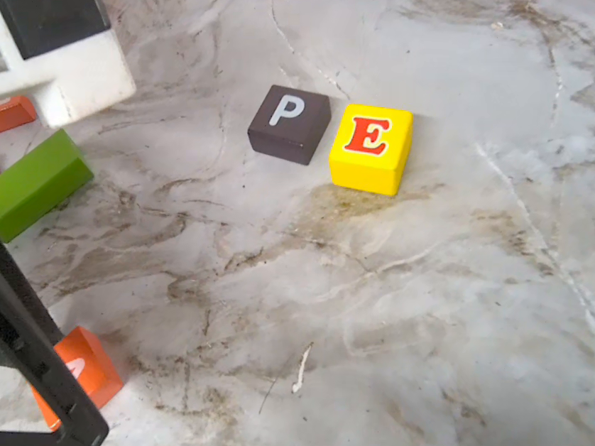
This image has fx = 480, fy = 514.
Question: Width across the block located at (x=289, y=124), please. Measure in centimeters.
Answer: Around 3.3 cm across.

Question: For a two-finger grasp, how wide is the yellow cube located at (x=369, y=151) in centimeters?
Answer: 3.0 cm

Question: Distance from the block located at (x=289, y=124) to the yellow cube located at (x=369, y=151) in centimeters?
Answer: It comes to 4.2 cm.

Question: I'd like the distance from the camera to the block located at (x=289, y=124). Measure in centimeters.
Answer: Maybe 22.2 cm.

